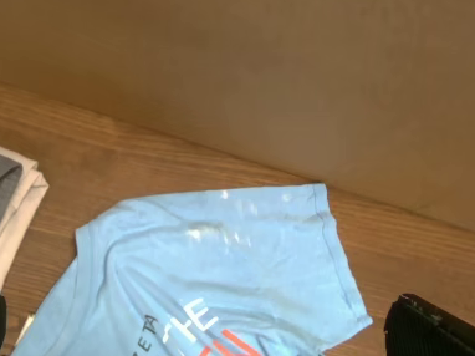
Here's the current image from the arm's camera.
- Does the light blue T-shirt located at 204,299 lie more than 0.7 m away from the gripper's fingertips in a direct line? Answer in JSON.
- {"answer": false}
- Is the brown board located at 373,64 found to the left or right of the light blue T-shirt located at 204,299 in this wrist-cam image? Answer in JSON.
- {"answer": "right"}
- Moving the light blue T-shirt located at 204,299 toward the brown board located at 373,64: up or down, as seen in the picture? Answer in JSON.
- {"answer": "up"}
